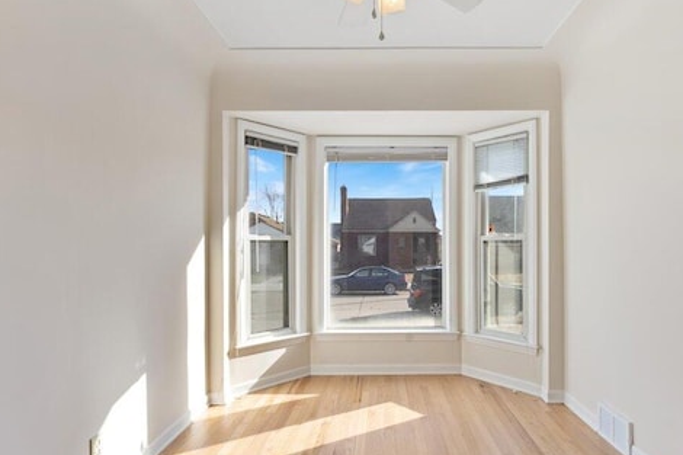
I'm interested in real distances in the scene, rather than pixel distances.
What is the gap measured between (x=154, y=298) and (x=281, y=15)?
1.81 m

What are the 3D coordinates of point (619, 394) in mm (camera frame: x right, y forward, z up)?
(1609, 2311, -966)

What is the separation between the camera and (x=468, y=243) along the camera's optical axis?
381 centimetres

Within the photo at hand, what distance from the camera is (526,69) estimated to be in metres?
3.19

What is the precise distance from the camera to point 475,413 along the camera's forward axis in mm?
2908

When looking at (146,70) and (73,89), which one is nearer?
(73,89)

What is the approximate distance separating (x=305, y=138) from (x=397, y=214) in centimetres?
108

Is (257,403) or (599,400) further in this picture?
(257,403)

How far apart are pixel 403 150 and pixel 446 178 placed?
1.57 ft

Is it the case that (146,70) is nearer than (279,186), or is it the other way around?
(146,70)

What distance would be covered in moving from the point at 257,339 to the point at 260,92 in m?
1.97

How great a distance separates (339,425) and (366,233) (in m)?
1.78

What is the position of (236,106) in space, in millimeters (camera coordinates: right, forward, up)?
(-781, 3408, 907)

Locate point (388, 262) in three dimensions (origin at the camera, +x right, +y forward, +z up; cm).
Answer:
(46, 404, -33)

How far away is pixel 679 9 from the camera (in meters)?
1.89

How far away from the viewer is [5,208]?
63.6 inches

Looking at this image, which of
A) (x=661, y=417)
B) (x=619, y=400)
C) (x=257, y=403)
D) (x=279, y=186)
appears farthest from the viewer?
(x=279, y=186)

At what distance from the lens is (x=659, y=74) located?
2035 mm

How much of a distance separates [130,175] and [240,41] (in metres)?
1.26

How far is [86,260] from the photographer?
2010mm

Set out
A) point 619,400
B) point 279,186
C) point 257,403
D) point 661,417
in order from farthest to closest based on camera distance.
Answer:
point 279,186 → point 257,403 → point 619,400 → point 661,417

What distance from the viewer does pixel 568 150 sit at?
305cm

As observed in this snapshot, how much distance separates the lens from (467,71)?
3.23m
